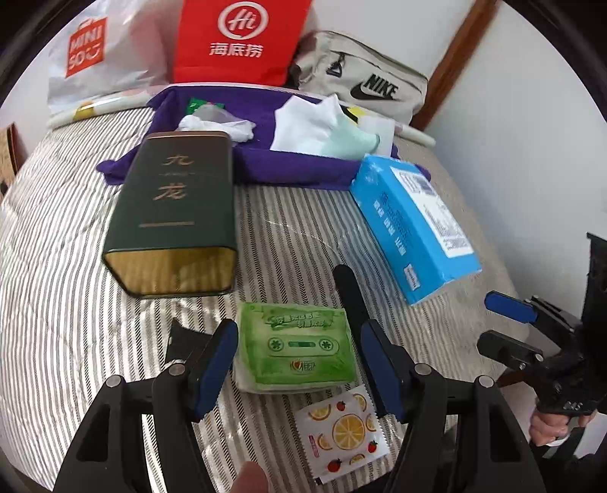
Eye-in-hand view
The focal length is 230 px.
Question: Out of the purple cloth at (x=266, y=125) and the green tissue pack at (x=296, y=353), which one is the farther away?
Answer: The purple cloth, it's more distant.

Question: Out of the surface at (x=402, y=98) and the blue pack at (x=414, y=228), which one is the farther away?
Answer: The surface at (x=402, y=98), it's more distant.

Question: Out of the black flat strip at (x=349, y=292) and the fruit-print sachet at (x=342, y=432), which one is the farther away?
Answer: The black flat strip, it's more distant.

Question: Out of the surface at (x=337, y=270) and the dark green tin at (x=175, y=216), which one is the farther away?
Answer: The surface at (x=337, y=270), it's more distant.

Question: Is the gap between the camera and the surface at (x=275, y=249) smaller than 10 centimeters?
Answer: no

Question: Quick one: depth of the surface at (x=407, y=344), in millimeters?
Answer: I'd estimate 189 millimeters.

